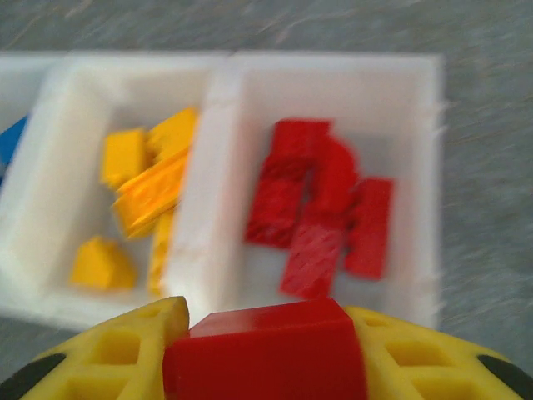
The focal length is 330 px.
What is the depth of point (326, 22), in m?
0.294
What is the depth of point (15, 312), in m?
0.229
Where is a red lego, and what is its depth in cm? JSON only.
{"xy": [266, 354], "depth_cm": 6.4}
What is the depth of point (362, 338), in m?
0.070
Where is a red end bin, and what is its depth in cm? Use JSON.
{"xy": [333, 68], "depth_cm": 18.5}
